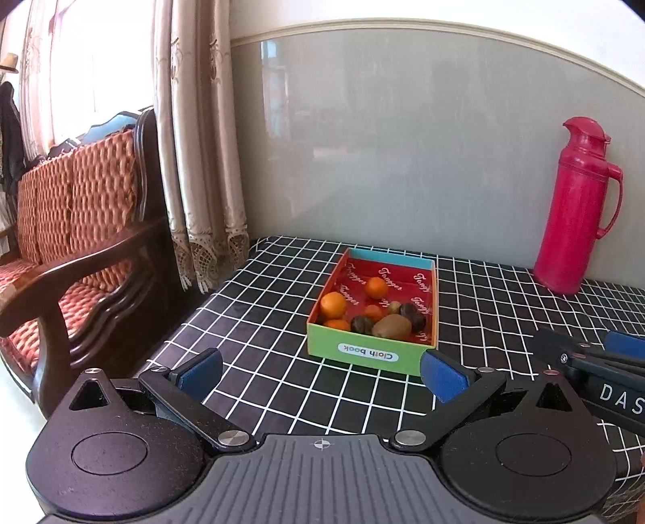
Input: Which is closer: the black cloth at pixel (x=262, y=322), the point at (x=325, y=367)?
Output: point at (x=325, y=367)
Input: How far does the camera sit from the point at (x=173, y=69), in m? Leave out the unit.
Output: 0.508
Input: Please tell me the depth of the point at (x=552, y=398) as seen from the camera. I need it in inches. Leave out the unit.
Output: 2.7
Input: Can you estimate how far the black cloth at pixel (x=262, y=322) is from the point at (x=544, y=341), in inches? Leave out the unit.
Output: 15.9
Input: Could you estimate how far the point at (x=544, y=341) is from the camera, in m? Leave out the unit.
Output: 0.136
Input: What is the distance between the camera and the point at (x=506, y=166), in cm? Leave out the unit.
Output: 54.5
